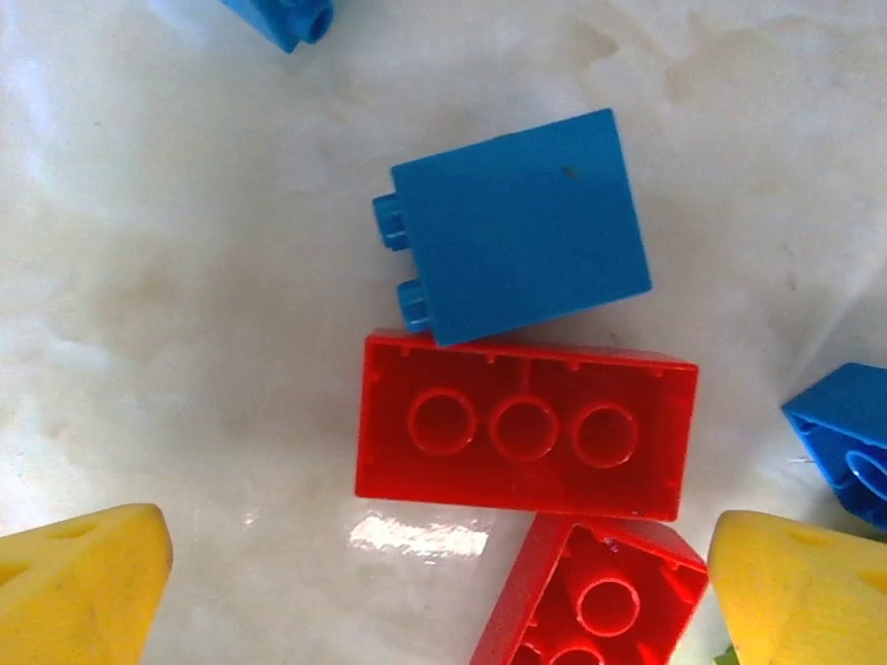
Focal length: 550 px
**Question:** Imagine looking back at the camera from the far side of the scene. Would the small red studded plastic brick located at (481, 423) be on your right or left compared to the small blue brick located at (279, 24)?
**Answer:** Left.

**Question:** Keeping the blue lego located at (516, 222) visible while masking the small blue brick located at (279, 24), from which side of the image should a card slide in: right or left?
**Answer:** Left.

